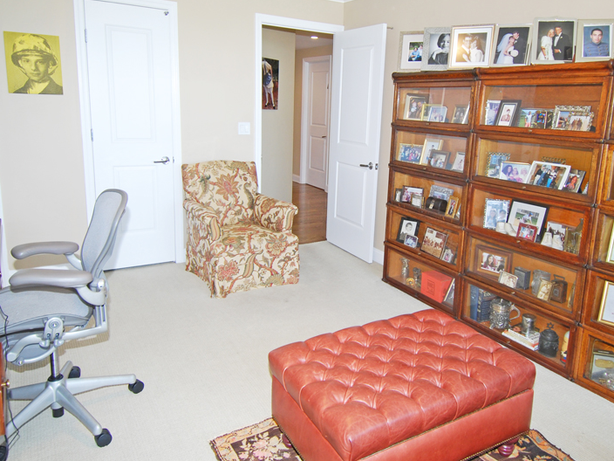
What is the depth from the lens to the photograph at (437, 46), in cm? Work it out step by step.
Edge pixels: (437, 27), (434, 70)
True size across the view ~ 29.4 cm
Size in pixels = sqrt((437 - 434)**2 + (70 - 27)**2) = 43 px
Focal length ~ 460 px
Depth = focal length * true size / size in pixels = 460 * 29.4 / 43 = 314.5 cm
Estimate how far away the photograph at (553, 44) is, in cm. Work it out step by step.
Edge pixels: (553, 19), (553, 63)
True size across the view ~ 23.8 cm
Size in pixels = 63 - 19 = 44 px
Depth = focal length * true size / size in pixels = 460 * 23.8 / 44 = 248.8 cm
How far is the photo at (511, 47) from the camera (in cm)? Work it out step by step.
Edge pixels: (510, 25), (510, 65)
True size across the view ~ 23.1 cm
Size in pixels = 65 - 25 = 40 px
Depth = focal length * true size / size in pixels = 460 * 23.1 / 40 = 265.6 cm
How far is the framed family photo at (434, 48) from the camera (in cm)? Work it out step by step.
Edge pixels: (437, 27), (434, 70)
True size across the view ~ 29.7 cm
Size in pixels = sqrt((437 - 434)**2 + (70 - 27)**2) = 43 px
Depth = focal length * true size / size in pixels = 460 * 29.7 / 43 = 317.7 cm
